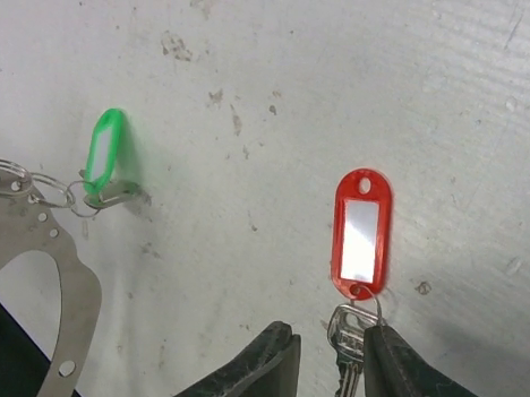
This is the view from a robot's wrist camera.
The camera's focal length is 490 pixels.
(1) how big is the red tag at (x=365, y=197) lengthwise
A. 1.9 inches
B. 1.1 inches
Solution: A.
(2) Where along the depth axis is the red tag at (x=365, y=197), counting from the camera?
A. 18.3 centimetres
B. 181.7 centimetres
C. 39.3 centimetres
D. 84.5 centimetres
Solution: A.
